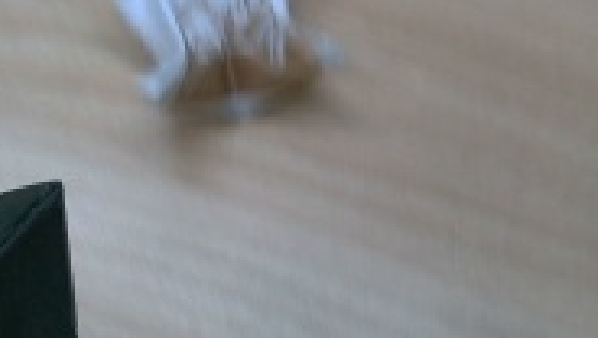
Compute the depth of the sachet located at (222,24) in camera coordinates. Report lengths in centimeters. 14.8
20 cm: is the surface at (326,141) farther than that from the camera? no
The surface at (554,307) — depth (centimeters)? 13.0
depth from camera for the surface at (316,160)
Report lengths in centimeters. 14.7
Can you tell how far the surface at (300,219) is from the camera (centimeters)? 14.1
